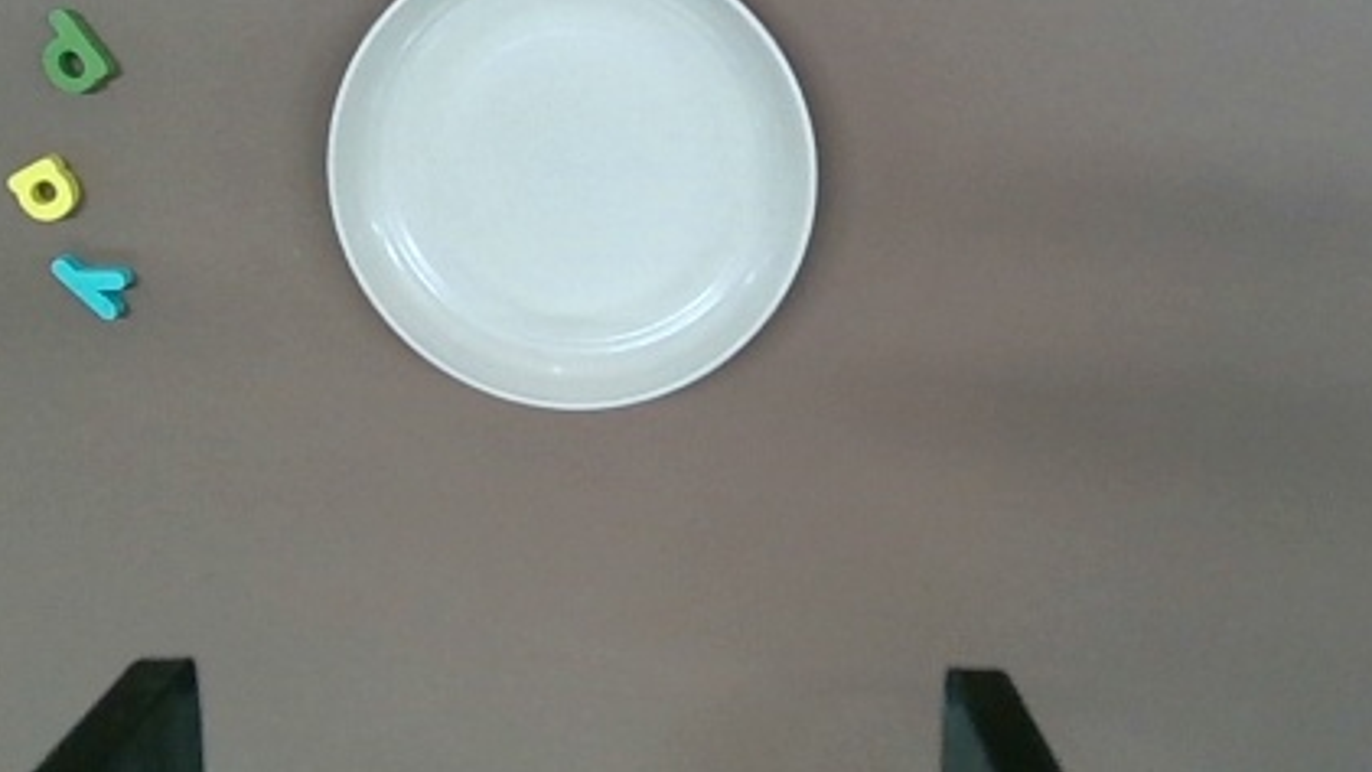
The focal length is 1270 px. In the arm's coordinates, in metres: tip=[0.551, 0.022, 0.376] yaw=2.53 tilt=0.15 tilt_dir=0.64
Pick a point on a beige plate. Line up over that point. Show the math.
Beige plate: pixel (571, 167)
Spot straight below the gripper: (673, 149)
Gap right in the picture ≈ -0.043 m
Gap up in the picture ≈ -0.008 m
Picture right, in the arm's axes = (cos(yaw), sin(yaw)) = (cos(2.53), sin(2.53)) = (-0.819, 0.574)
Picture up, in the arm's axes = (-sin(yaw), cos(yaw)) = (-0.574, -0.819)
Move = gap right * picture right + gap up * picture up = -0.043 * (-0.819, 0.574) + (-0.008) * (-0.574, -0.819) = (0.040, -0.018) m
Goal = tip + move = (0.551, 0.022) + (0.040, -0.018) = (0.591, 0.004) m
Length of the move = sqrt(0.040^2 + (-0.018)^2) = 0.044 m
Lined up to begin with (within 0.02 m)? 0.044 >= 0.02, so no
